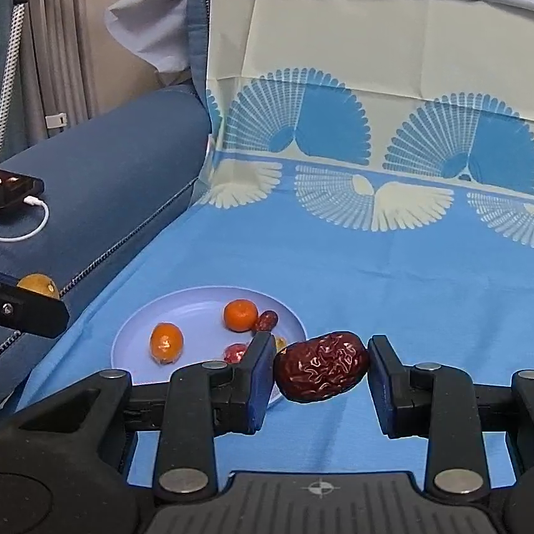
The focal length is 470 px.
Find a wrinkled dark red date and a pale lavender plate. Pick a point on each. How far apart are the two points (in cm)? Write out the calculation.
Wrinkled dark red date: at (320, 368), depth ~ 13.0 cm
Pale lavender plate: at (193, 309), depth ~ 51.7 cm
Difference in the image plane ~ 15.6 cm
Depth difference = 51.7 - 13.0 = 38.7 cm
Total distance = sqrt(difference in the image plane**2 + depth difference**2) = sqrt(15.6**2 + 38.7**2) = 41.7 cm
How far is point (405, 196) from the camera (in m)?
0.78
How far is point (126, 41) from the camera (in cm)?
81.1
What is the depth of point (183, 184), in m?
0.75
